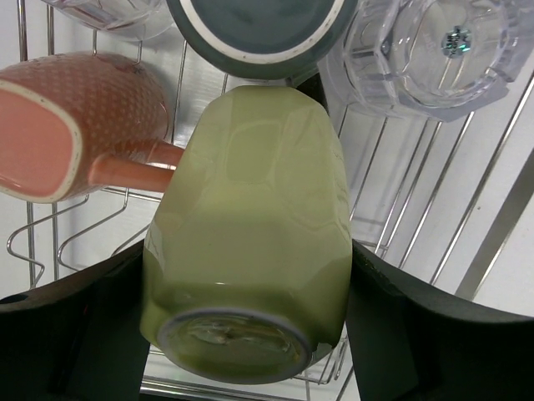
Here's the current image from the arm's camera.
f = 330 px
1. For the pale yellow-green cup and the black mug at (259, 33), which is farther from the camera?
the black mug
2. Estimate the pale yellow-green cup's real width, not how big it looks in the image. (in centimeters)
6.8 cm
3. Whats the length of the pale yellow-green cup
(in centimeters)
11.8 cm
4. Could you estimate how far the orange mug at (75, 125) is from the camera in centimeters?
13.6 cm
